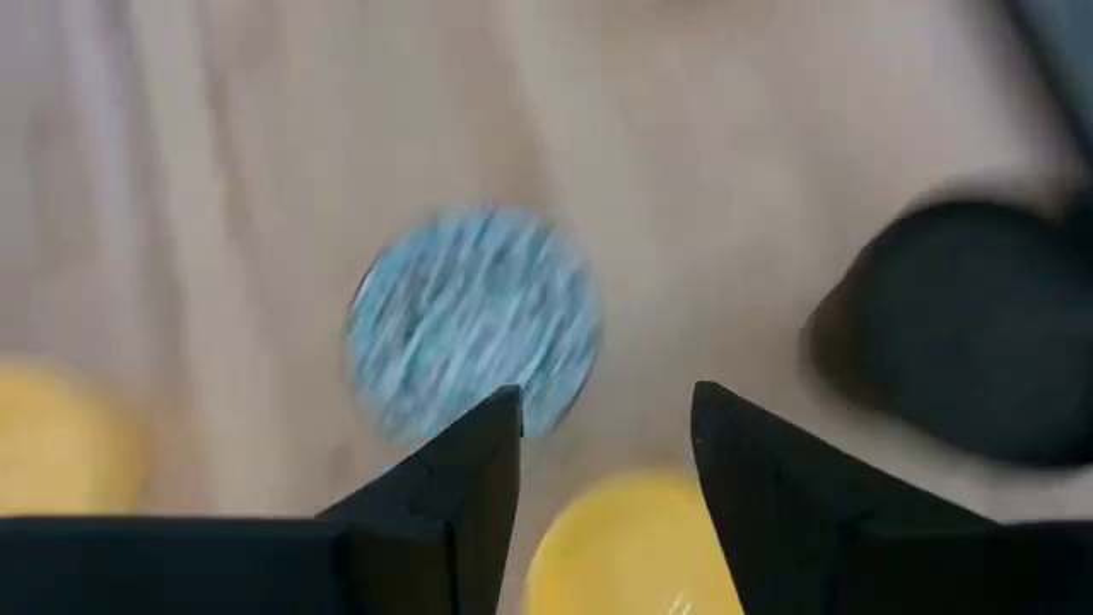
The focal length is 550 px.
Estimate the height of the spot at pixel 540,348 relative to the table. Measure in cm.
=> 4.5 cm.
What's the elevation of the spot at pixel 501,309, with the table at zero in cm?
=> 4.7 cm.
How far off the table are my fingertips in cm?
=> 20.7 cm.
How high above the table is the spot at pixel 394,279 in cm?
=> 5.4 cm.
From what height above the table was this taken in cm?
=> 31.8 cm.
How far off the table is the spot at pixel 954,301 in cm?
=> 8.5 cm.
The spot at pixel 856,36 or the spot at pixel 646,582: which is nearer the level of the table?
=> The spot at pixel 856,36.
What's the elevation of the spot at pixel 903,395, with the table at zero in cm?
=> 8.5 cm.
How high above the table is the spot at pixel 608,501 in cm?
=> 3.5 cm.
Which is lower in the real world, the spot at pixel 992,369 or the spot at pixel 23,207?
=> The spot at pixel 23,207.
